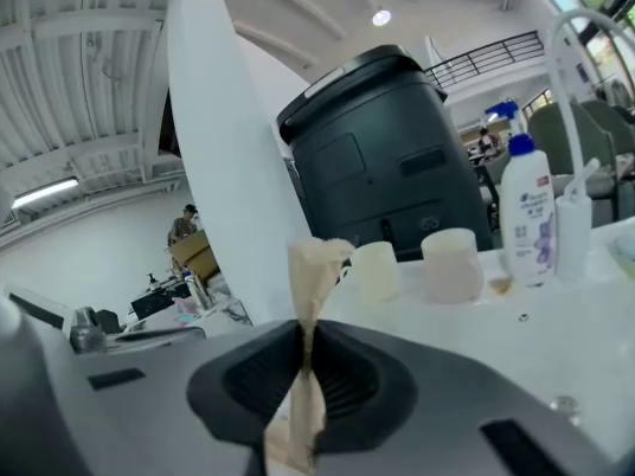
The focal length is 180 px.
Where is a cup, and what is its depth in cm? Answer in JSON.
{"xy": [373, 262], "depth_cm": 30.2}
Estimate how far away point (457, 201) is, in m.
0.38
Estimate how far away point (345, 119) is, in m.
0.46
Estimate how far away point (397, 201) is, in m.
0.45
